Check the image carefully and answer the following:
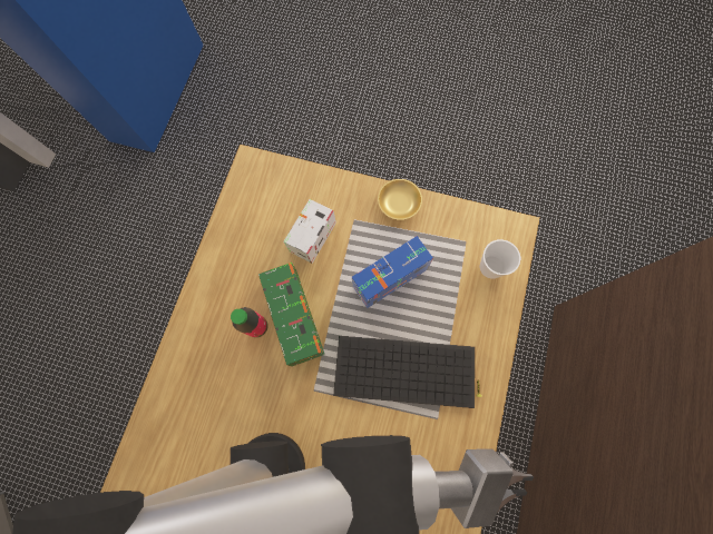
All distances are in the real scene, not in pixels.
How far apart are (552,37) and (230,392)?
7.022ft

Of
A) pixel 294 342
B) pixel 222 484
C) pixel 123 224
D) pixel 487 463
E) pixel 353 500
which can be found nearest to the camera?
pixel 353 500

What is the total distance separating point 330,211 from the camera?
38.48 inches

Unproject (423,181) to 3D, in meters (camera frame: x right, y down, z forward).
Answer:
(0.292, -0.370, 1.876)

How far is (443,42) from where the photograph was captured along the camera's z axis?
81.49 inches

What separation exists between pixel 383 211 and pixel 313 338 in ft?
1.132

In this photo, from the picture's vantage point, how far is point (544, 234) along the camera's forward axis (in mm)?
1796

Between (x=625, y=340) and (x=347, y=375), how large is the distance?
2.517 feet

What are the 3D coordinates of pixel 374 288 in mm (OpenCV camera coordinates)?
(39, 46, 907)

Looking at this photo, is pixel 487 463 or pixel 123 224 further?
pixel 123 224

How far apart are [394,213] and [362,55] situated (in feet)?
4.417

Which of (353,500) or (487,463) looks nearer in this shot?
(353,500)

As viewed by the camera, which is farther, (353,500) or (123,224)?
(123,224)

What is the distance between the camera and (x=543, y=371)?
5.407 feet

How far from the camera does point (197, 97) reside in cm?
202.5

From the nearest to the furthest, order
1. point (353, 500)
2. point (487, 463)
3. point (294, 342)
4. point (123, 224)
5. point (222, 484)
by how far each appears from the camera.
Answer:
point (353, 500), point (487, 463), point (222, 484), point (294, 342), point (123, 224)

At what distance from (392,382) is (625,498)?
1.977 feet

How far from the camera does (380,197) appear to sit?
104.7cm

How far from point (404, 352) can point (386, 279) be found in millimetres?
169

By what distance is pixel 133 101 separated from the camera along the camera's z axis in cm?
173.0

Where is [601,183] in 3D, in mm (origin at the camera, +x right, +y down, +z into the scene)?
(1047, -360, 1851)

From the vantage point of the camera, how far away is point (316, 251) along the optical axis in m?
1.013

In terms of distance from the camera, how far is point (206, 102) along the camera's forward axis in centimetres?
201.5
